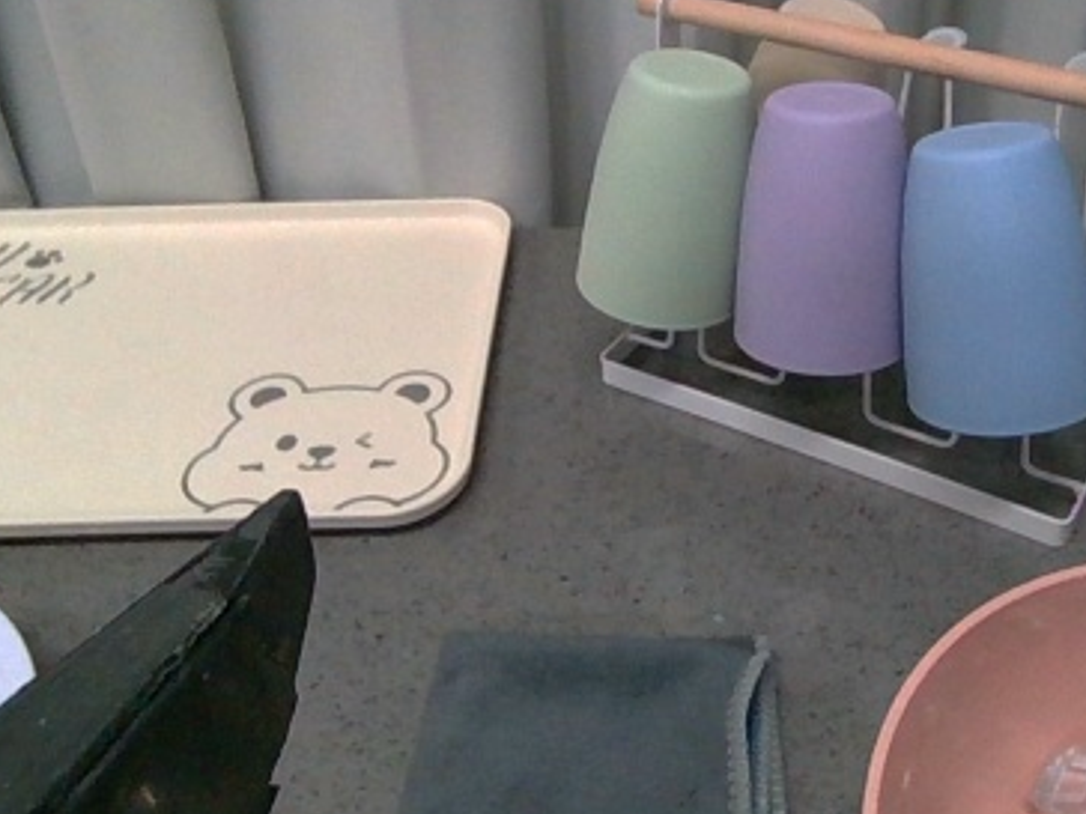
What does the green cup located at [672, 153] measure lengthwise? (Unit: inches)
4.7 inches
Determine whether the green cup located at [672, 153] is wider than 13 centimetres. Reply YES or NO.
NO
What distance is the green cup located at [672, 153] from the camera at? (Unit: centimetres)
48.8 centimetres
